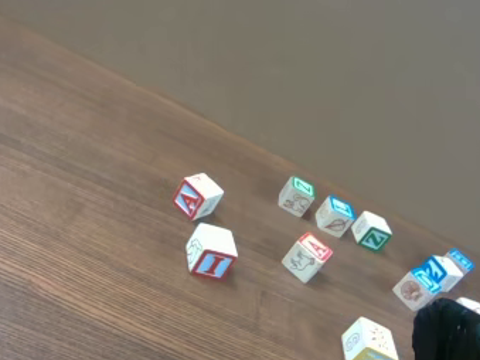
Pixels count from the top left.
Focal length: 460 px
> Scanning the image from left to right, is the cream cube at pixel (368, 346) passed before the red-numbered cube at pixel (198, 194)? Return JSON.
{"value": "no"}
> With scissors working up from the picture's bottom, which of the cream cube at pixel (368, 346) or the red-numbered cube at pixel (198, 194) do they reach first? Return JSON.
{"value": "the cream cube"}
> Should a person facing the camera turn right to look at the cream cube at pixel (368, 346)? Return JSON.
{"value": "no"}
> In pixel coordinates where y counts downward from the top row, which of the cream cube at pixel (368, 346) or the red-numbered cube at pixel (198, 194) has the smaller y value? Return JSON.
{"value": "the red-numbered cube"}
